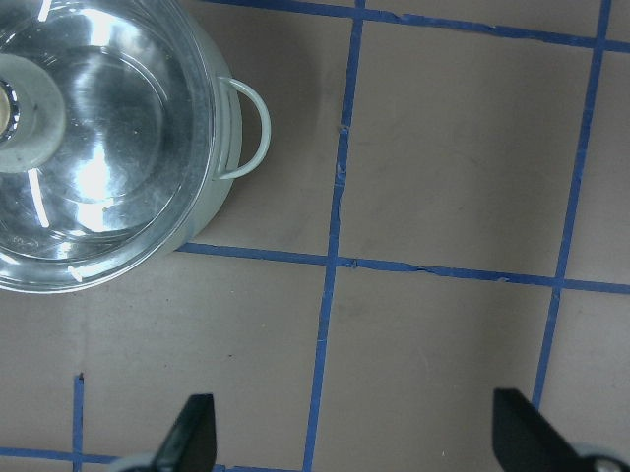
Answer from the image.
Checking the point at (1, 259) against the point at (592, 219), the farther from the camera turns out to be the point at (592, 219).
The distance from the point at (250, 340) to the point at (35, 404) is 234 millimetres.
The depth gap between the point at (79, 256) and the farther point at (250, 340) is 132 millimetres.
The distance of the point at (1, 259) from the point at (191, 368) is about 212 millimetres.
Seen from the camera, the point at (179, 33) lies at a depth of 304 millimetres.
